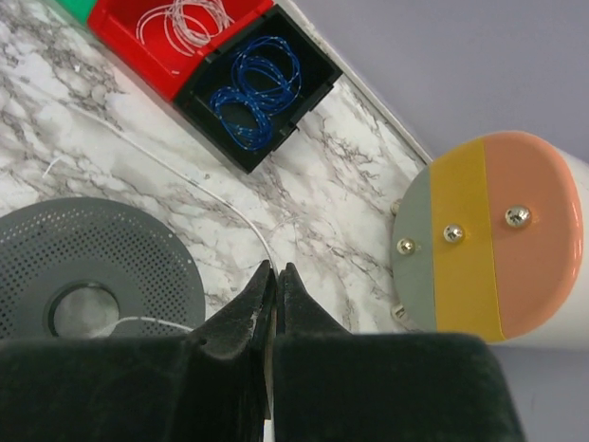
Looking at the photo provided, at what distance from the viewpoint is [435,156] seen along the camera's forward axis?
24.95 inches

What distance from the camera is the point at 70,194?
1.247 feet

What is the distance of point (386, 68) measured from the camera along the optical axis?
1.903 ft

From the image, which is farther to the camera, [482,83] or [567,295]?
[482,83]

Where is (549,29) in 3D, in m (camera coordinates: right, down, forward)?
(0.296, -0.222, 0.424)

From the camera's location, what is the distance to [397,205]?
1.822 ft

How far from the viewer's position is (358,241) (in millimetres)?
521

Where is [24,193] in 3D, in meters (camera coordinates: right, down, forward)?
(-0.265, -0.027, 0.363)

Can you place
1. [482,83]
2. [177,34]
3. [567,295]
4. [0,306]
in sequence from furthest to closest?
[482,83]
[177,34]
[567,295]
[0,306]

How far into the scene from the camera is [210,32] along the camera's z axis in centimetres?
49.6

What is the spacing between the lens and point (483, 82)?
0.508m

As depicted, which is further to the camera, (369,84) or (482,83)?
(369,84)

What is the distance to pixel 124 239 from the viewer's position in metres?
0.329

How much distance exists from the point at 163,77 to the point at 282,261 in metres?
0.253

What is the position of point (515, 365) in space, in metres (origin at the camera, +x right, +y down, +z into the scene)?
(0.323, 0.211, 0.534)

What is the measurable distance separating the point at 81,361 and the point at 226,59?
0.453 meters

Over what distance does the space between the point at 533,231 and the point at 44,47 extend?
0.540m

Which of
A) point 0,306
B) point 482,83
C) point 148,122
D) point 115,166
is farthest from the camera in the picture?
point 482,83

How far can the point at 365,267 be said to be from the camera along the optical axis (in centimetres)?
51.4

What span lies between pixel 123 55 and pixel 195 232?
0.215 meters

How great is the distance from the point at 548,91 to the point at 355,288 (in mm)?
354

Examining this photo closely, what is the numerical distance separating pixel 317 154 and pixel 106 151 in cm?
26.9
